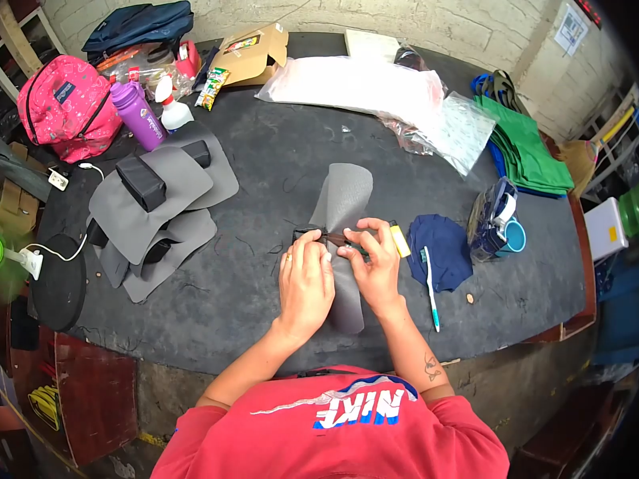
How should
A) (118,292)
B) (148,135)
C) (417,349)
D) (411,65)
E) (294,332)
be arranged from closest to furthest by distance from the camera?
(294,332) < (417,349) < (118,292) < (148,135) < (411,65)

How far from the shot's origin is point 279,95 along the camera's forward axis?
0.601 m

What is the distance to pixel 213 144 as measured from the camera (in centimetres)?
53.5

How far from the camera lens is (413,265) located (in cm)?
49.7

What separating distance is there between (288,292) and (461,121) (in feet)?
2.502

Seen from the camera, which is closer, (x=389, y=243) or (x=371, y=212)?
(x=389, y=243)

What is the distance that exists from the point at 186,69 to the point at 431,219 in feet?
2.811

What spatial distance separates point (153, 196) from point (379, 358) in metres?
0.531

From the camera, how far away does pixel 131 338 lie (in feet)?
1.282

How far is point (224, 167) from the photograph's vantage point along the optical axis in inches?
20.75

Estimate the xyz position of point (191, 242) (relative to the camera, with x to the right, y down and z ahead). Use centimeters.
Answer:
(-26.7, 0.6, 46.8)

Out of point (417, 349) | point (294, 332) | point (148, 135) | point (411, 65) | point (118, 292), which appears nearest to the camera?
point (294, 332)

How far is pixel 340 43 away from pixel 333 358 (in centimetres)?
114.6

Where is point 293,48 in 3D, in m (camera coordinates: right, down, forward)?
(-0.075, -0.720, 0.717)

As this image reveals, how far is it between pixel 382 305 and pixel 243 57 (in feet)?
2.382

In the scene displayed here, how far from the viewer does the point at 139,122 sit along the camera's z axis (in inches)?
17.06

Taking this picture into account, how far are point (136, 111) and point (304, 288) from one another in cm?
56.6

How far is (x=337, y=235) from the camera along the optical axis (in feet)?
1.173

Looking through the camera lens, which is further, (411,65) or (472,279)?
(411,65)

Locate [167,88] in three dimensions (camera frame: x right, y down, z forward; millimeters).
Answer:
(-340, -355, 409)

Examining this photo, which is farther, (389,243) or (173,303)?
(173,303)

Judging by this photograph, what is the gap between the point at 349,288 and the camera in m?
0.351

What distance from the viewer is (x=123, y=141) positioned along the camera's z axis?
544 mm
